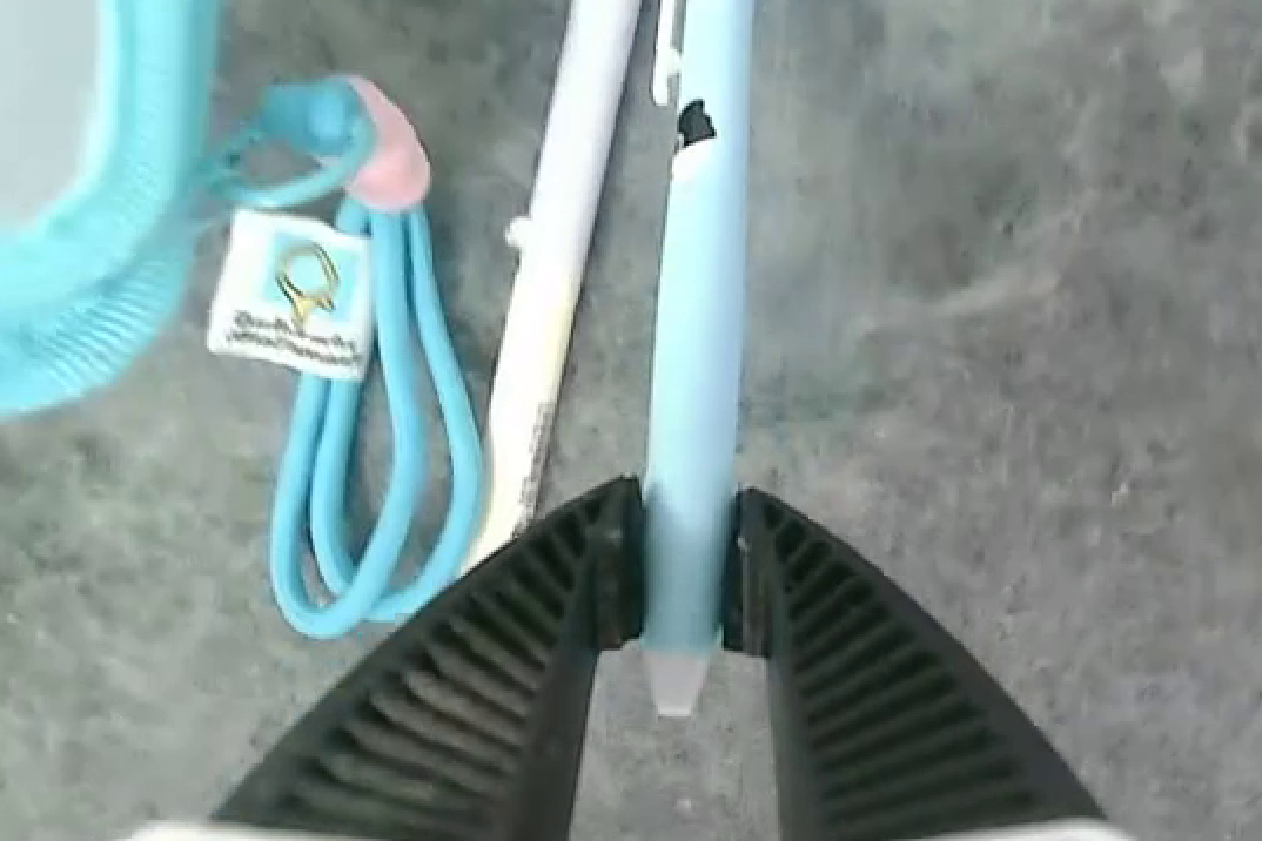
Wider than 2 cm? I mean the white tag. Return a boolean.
true
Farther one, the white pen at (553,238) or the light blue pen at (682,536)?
the white pen
